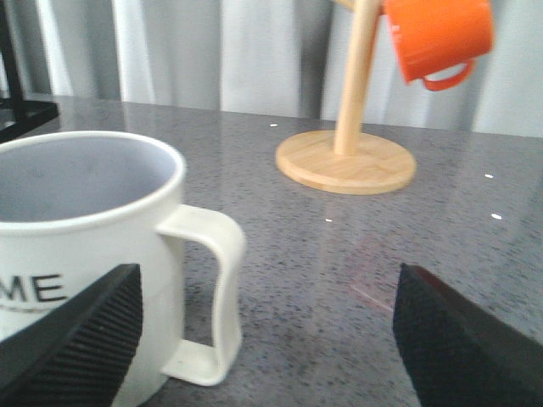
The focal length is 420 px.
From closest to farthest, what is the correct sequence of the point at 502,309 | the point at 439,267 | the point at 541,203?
the point at 502,309 < the point at 439,267 < the point at 541,203

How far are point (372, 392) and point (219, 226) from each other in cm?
10.8

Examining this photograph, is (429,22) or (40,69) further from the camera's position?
(40,69)

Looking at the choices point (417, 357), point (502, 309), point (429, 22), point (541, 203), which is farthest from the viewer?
point (541, 203)

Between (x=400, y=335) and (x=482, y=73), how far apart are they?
464 mm

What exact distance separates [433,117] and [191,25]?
1.062ft

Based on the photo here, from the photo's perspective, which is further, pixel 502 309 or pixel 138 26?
pixel 138 26

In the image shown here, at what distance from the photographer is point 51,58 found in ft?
1.832

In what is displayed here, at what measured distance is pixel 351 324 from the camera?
0.221 metres

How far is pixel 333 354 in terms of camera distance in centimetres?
20.3

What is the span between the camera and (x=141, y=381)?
16.1 centimetres

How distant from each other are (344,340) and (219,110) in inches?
15.45

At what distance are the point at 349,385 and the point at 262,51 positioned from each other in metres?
0.412

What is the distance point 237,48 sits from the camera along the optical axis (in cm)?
51.7

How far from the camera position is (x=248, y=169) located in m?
0.390

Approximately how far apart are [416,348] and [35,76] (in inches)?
25.13

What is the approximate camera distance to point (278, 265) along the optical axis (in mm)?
262

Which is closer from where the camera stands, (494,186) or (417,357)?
(417,357)

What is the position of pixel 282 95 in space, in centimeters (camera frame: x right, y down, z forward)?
(1.7, -12.4, 52.5)

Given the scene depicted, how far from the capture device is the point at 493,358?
71 millimetres

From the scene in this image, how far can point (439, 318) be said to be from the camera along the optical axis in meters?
0.091

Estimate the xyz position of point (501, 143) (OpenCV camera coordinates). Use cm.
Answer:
(25.9, -5.6, 47.1)

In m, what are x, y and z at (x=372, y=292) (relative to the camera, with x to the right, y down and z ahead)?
(0.060, 0.058, 0.243)
